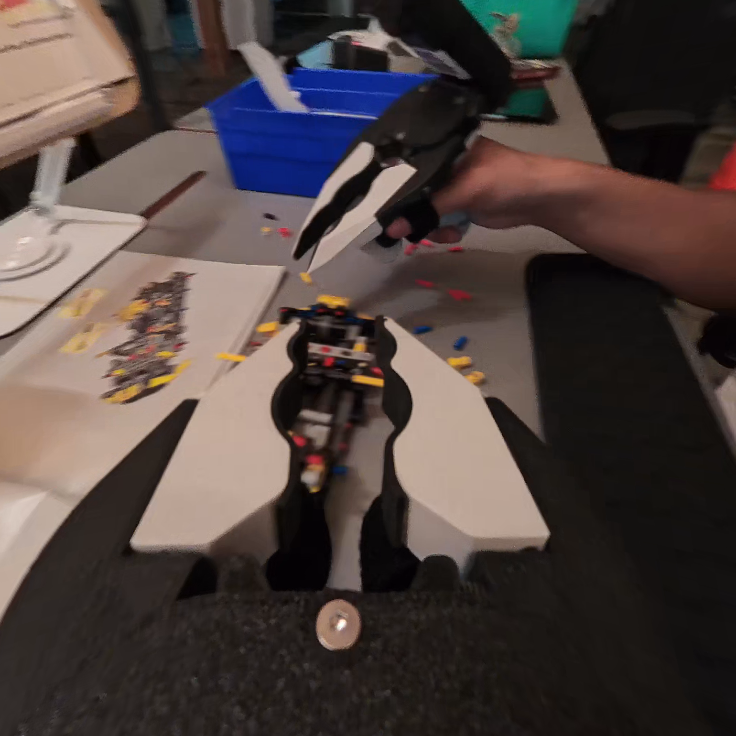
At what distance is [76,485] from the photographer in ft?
0.764

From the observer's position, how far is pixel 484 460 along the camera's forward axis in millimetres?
80

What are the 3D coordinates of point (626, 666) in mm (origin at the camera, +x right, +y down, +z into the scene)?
(33, 38, 52)

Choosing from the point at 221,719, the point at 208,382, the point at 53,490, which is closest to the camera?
the point at 221,719

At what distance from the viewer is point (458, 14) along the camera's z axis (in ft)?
0.704

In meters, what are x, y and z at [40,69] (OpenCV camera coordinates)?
(-0.277, -0.253, 0.303)

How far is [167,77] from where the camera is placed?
3.528 m

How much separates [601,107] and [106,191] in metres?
1.240

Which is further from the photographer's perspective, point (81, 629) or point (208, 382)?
point (208, 382)

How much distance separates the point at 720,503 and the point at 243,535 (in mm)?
263

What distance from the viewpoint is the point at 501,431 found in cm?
8.7

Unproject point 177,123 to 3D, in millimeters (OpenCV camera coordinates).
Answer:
(-362, -464, 697)

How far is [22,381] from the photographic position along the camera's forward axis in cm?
28.5

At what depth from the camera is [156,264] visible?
394mm

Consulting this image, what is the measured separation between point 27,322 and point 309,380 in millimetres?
283

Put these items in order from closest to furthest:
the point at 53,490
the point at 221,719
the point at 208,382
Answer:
the point at 221,719 → the point at 53,490 → the point at 208,382

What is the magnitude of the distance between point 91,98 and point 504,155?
0.357 meters

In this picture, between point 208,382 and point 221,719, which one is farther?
point 208,382

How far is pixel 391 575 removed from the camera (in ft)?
0.686

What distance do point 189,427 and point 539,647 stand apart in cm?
7.3

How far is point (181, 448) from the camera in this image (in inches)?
3.10

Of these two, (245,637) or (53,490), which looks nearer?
(245,637)

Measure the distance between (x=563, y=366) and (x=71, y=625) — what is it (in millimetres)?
306
